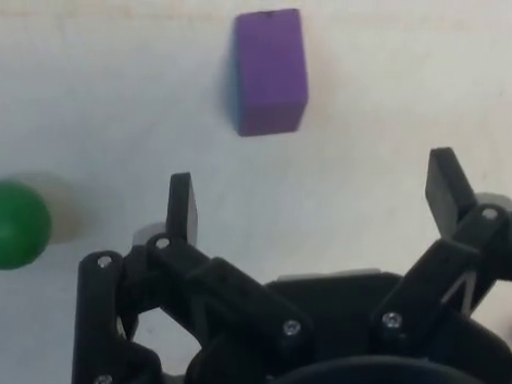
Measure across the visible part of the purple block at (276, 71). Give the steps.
Actual span ≈ 2.9 cm
Opposite edges: (238, 73), (305, 71)
Apparent span = √((305 - 238)² + (73 - 71)²) = 67 px
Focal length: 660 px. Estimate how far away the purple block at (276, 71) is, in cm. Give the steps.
Depth = focal length × actual span / apparent span = 660 × 2.9 / 67 = 28.6 cm
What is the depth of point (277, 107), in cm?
29.0
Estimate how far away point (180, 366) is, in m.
0.414
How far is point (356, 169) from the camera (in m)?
0.342
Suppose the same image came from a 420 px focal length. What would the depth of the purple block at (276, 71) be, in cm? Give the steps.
Depth = focal length × actual span / apparent span = 420 × 2.9 / 67 = 18.2 cm
